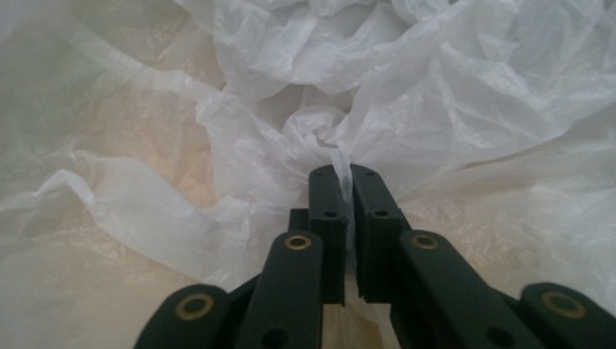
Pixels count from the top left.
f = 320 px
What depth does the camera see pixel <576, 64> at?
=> around 14.4 centimeters
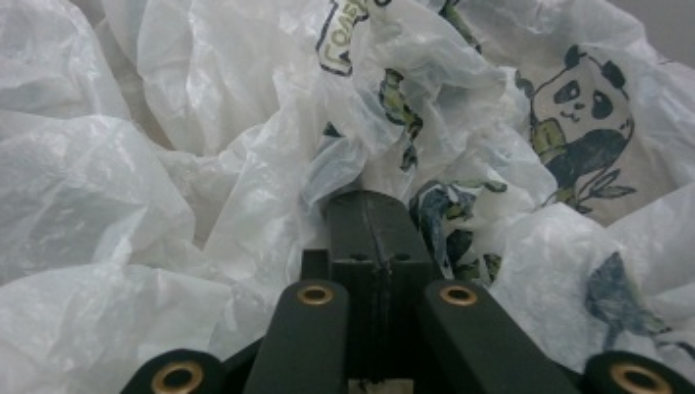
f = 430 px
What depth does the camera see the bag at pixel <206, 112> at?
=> around 17.8 centimeters
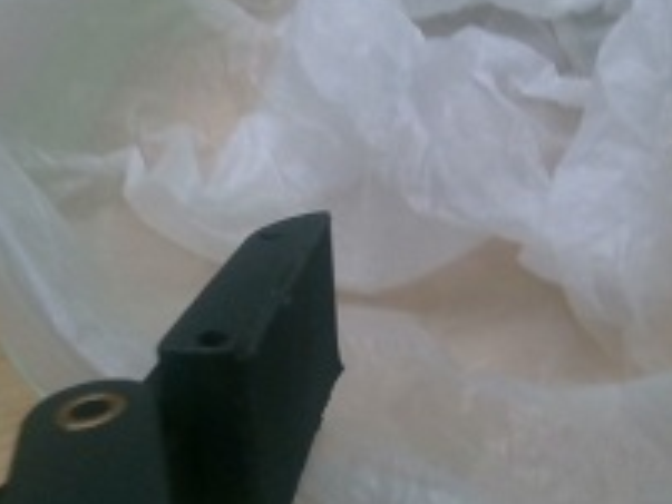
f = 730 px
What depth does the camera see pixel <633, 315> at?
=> around 13.2 centimeters
